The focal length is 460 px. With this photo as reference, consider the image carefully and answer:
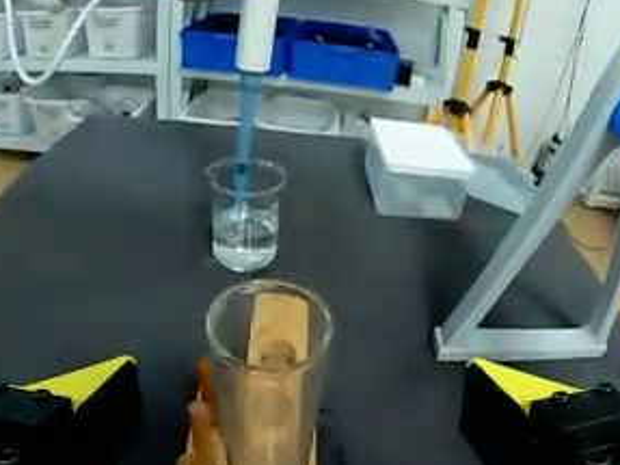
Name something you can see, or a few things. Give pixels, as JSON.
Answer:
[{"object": "glass test tube", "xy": [262, 416]}]

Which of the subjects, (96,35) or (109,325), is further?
(96,35)

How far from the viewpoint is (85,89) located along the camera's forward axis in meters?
1.954

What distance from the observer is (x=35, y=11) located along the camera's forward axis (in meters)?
1.562

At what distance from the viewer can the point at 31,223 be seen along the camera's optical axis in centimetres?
41.0

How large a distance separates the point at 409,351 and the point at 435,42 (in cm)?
210.7

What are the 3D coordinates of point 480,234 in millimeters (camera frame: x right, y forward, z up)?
(190, 485, -4)

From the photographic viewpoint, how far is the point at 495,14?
1953 millimetres

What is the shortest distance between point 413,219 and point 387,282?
11.9 cm

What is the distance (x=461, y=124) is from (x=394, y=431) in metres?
1.566

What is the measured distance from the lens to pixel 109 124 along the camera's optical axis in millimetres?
632

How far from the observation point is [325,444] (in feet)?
0.875

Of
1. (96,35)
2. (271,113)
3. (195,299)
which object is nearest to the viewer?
(195,299)

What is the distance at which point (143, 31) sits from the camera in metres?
1.713

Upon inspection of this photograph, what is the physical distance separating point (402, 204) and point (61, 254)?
355mm

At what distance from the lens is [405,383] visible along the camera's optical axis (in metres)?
0.313

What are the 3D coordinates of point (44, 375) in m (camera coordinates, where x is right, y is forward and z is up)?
(-0.187, 0.273, -0.104)

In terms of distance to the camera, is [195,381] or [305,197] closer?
[195,381]
